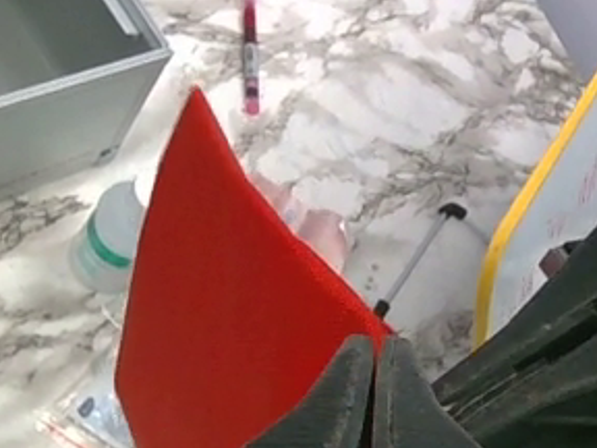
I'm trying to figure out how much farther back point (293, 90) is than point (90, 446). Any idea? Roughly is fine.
0.18 m.
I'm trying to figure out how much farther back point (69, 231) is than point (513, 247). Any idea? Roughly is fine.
0.17 m.
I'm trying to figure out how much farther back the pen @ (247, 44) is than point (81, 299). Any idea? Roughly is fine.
0.14 m.
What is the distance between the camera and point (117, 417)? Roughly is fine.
0.47 m.
